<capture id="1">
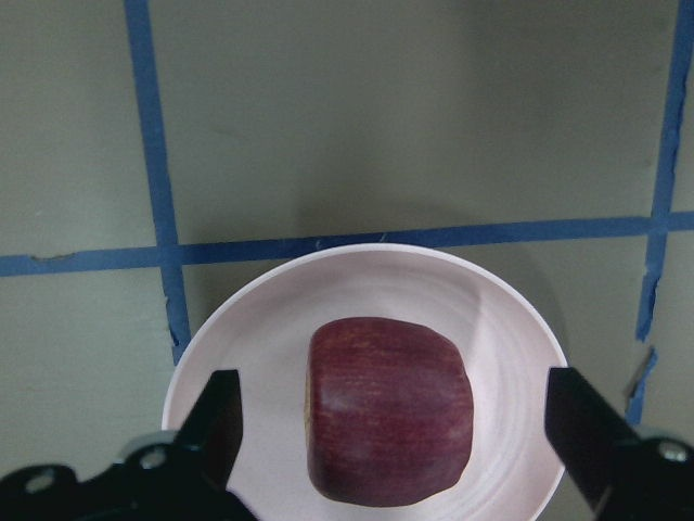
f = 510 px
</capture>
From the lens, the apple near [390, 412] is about 0.183 metres away.
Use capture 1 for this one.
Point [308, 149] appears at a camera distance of 0.230 metres.
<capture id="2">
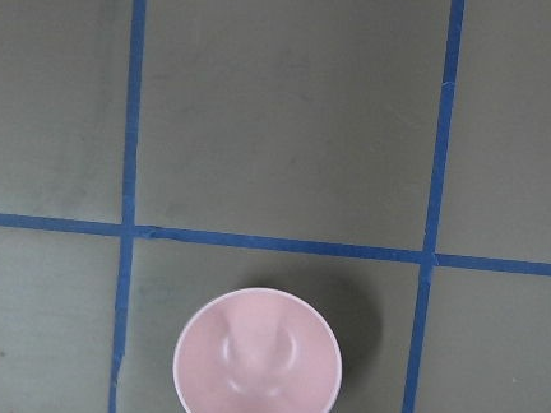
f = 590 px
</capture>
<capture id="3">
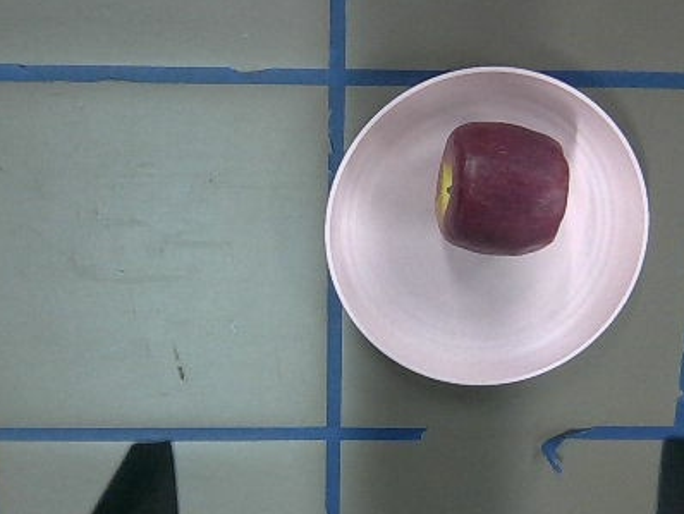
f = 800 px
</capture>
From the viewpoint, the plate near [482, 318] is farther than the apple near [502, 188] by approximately 0.097 metres.
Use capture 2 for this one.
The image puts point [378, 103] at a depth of 0.452 metres.
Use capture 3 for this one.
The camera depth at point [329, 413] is 0.546 metres.
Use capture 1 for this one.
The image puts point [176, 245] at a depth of 0.238 metres.
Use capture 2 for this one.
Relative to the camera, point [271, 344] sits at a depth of 0.465 metres.
